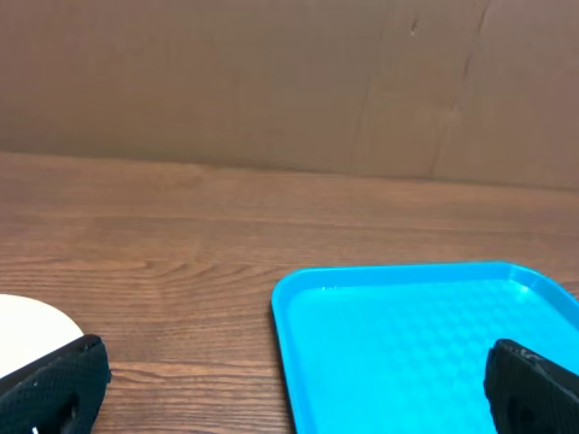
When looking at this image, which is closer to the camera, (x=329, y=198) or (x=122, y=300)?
(x=122, y=300)

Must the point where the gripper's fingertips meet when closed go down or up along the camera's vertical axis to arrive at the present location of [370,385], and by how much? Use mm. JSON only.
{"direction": "down", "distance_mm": 90}

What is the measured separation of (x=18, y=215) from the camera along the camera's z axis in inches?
17.07

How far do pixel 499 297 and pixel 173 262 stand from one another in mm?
332

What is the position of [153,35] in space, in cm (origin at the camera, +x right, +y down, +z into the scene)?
(-17.9, -23.9, 51.8)

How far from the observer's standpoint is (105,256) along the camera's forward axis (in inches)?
15.25

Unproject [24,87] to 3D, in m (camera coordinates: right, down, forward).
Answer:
(-0.370, -0.181, 0.551)

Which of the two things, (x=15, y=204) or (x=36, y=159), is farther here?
(x=36, y=159)

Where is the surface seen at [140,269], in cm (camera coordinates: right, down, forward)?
(-14.2, 5.0, 37.7)

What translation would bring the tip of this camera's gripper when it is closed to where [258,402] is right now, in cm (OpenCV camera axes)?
(-2.2, 9.3, 17.3)

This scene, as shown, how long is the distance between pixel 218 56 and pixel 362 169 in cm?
27.8

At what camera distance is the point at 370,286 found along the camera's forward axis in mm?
386

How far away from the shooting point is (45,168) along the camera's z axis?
0.54 meters

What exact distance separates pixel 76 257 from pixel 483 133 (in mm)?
597

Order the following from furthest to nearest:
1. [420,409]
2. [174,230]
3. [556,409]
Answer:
[174,230] > [420,409] > [556,409]

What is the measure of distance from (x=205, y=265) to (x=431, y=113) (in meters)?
0.42

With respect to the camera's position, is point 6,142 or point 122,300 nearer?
point 122,300

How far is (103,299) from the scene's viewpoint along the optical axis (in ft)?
1.10

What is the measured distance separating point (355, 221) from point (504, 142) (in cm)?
32.4

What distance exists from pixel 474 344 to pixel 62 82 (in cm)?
60.1

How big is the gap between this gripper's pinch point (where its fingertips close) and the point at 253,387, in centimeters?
20.4

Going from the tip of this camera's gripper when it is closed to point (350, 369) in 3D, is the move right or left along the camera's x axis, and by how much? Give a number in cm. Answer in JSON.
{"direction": "right", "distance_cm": 4.5}

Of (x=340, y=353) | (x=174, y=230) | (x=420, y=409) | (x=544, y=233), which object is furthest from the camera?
(x=544, y=233)

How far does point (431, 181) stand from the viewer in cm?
65.2

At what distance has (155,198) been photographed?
50.0 cm

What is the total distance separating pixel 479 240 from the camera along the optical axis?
498 millimetres

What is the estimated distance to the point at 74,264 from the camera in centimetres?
37.2
